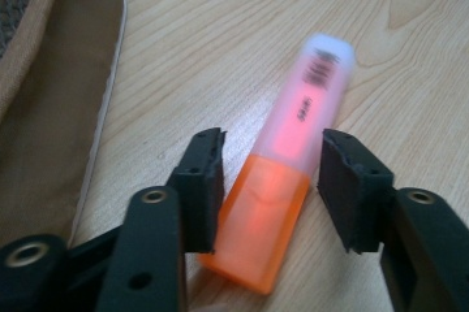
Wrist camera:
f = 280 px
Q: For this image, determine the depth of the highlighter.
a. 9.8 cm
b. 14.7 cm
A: a
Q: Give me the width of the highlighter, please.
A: 2.3 cm
